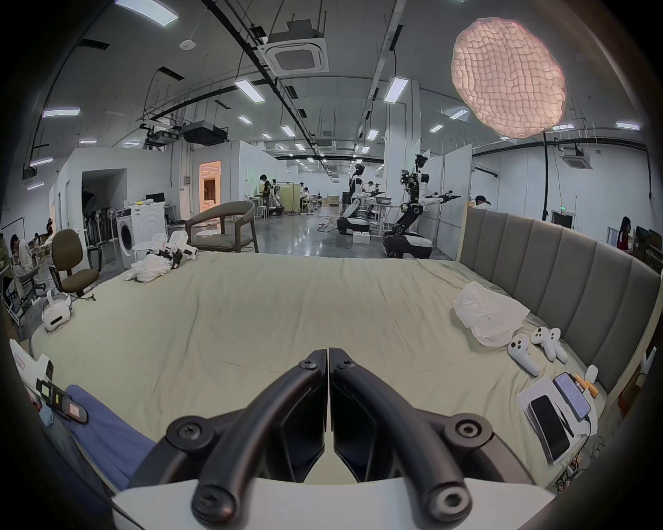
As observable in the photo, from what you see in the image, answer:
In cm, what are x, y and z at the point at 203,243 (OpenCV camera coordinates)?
(-108.7, -19.1, 142.9)

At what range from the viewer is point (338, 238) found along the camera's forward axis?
3896 millimetres

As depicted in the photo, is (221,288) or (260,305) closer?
(260,305)

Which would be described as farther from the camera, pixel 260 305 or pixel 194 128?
pixel 194 128

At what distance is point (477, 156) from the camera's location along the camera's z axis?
6099mm

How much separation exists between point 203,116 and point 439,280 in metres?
8.328

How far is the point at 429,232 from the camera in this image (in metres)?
3.552

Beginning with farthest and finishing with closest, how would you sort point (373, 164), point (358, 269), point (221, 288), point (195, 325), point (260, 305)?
point (373, 164) → point (358, 269) → point (221, 288) → point (260, 305) → point (195, 325)

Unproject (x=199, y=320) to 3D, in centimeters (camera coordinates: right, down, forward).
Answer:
(-37.2, 15.5, 45.5)

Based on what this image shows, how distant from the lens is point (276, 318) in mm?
513

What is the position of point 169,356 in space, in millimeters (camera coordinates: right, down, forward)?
(-367, 206, 311)

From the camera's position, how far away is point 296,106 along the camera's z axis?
19.464ft

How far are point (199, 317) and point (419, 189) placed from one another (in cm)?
267.1

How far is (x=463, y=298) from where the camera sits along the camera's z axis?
52.1 cm

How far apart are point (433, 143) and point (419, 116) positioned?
1.955 metres

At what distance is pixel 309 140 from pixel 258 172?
254.7 centimetres

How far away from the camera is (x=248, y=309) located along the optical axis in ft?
1.776

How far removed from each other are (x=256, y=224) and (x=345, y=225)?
2893 millimetres

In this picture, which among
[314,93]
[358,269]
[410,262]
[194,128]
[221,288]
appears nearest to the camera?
[221,288]

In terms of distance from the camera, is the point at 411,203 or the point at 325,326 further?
the point at 411,203

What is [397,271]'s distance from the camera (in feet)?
2.954

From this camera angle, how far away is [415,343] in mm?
432

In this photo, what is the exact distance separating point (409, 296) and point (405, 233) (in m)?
2.244
